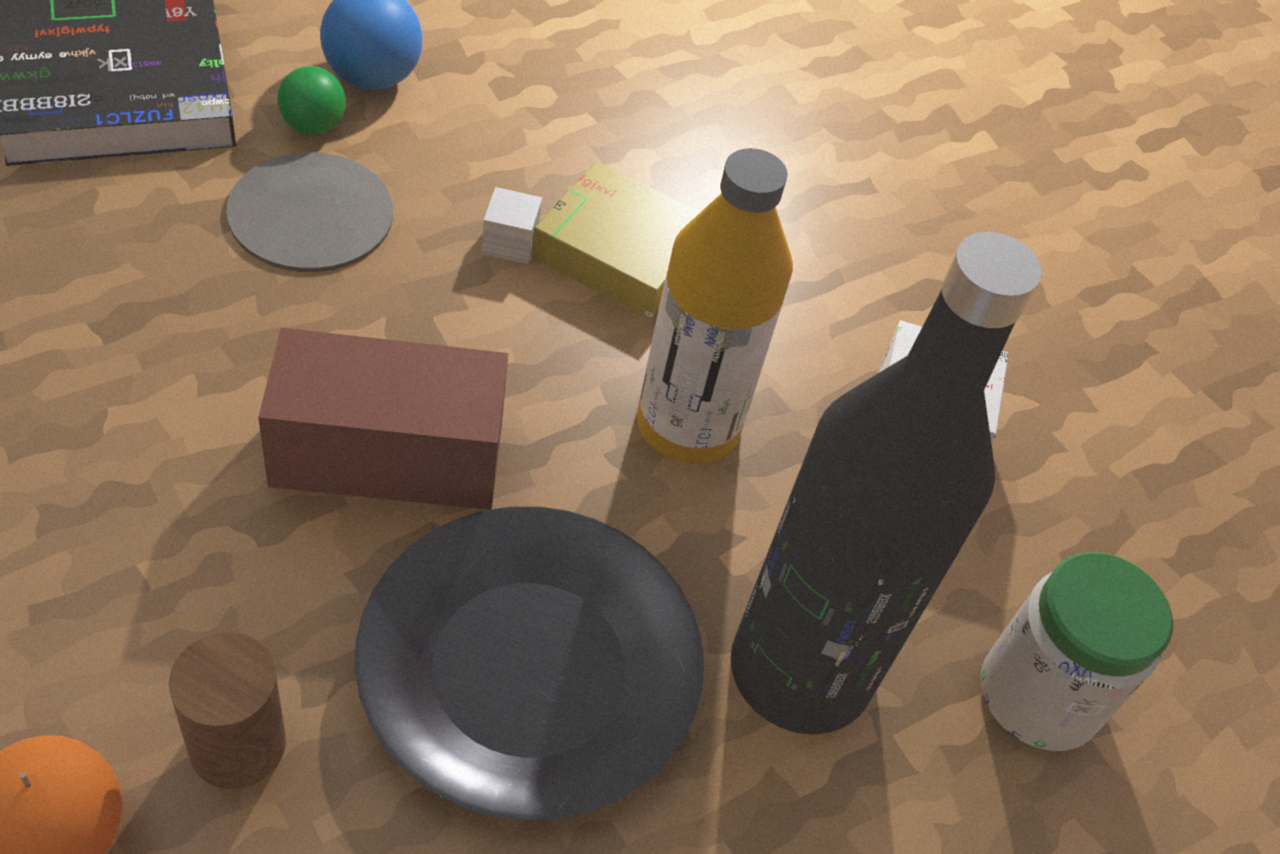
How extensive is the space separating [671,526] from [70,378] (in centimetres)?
34.0

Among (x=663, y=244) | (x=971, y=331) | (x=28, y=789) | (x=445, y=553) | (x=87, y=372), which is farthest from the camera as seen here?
(x=663, y=244)

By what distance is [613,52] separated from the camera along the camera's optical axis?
100.0cm

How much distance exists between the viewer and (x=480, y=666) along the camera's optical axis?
0.693 meters

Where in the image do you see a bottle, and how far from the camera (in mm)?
(882,504), 548 mm

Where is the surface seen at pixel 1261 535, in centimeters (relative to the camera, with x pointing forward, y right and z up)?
(81.4, 36.1, -6.3)

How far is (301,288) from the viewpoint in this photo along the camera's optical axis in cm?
82.9

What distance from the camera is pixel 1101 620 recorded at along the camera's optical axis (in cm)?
64.8

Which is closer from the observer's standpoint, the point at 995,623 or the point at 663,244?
the point at 995,623

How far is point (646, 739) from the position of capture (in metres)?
0.670

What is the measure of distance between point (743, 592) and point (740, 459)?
87mm

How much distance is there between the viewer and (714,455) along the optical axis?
0.789m

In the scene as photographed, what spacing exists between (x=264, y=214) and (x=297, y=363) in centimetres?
17.7

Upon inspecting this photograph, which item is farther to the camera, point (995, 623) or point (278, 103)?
point (278, 103)

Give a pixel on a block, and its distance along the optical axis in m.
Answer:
[383,418], 0.704 m

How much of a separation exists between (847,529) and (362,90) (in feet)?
1.754

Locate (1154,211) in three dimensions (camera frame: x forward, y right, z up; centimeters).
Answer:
(97.4, 35.8, 15.0)

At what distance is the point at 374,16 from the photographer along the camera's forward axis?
35.05 inches

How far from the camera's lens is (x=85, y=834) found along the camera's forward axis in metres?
0.579
